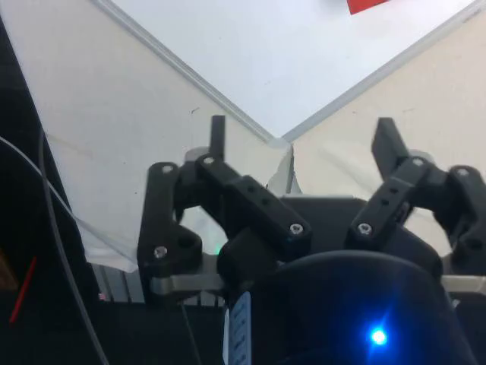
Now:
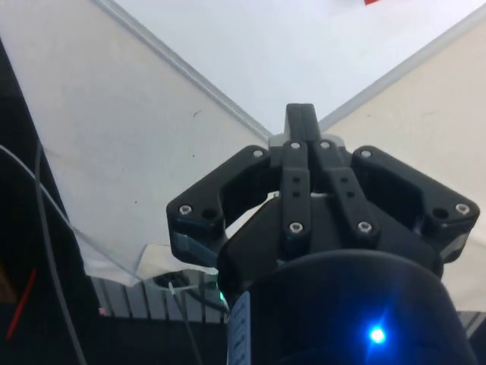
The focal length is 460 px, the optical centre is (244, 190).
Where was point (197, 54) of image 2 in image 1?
[195, 56]
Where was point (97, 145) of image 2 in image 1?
[100, 140]
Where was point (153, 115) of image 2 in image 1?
[154, 112]
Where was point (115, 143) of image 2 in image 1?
[118, 138]
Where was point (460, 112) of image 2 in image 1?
[438, 110]
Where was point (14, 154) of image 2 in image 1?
[19, 148]
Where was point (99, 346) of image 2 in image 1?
[99, 330]
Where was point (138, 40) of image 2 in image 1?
[141, 43]
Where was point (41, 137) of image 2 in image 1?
[47, 132]
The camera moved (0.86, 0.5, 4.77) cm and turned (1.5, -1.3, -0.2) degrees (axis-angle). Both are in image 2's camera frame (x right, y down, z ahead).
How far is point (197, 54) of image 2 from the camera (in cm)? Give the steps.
Same point in image 1: (195, 56)
Lens distortion: small
Corrected for the turn = (195, 56) rotated by (-1.5, 1.3, 0.2) degrees = (206, 69)
Parallax in y = 69 - 54 = 15 px
Pixels from centre = 69 - 190 = -121 px
Depth = (focal length * move down - pixels from centre * move ahead) / parallax = (460 * 0.5 - (-121) * 4.77) / 15 = (230 - (-577.17)) / 15 = 807.17 / 15 = 53.8 cm
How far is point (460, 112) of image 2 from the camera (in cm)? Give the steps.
Same point in image 1: (438, 110)
Lens distortion: small
Corrected for the turn = (438, 110) rotated by (-1.5, 1.3, 0.2) degrees = (450, 122)
Parallax in x = 450 - 460 = -10 px
Pixels from centre = 450 - 244 = 206 px
Depth = (focal length * move right - pixels from centre * move ahead) / parallax = (460 * 0.86 - 206 * 4.77) / (-10) = (395.6 - 982.62) / (-10) = -587.02 / (-10) = 58.7 cm
